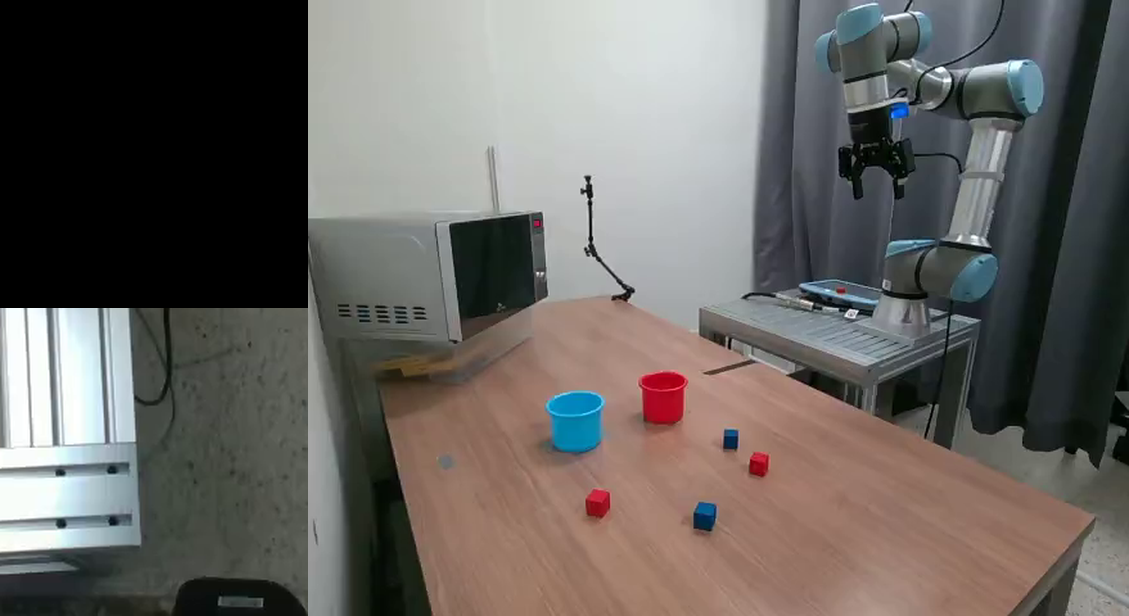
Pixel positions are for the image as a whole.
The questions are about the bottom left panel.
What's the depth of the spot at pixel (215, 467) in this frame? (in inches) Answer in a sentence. The camera sees the spot at pixel (215, 467) at a depth of 52.1 inches.
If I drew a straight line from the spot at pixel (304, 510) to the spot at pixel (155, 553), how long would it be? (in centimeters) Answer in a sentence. Measured point to point, the spot at pixel (304, 510) and the spot at pixel (155, 553) are 22.5 centimeters apart.
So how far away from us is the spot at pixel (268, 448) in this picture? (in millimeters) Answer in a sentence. Along the camera's viewing axis, the spot at pixel (268, 448) is 1331 millimeters out.
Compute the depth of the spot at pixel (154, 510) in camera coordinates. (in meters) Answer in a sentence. Along the camera's viewing axis, the spot at pixel (154, 510) is 1.310 meters out.
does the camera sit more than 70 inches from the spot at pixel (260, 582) No
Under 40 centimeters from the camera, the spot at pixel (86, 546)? No
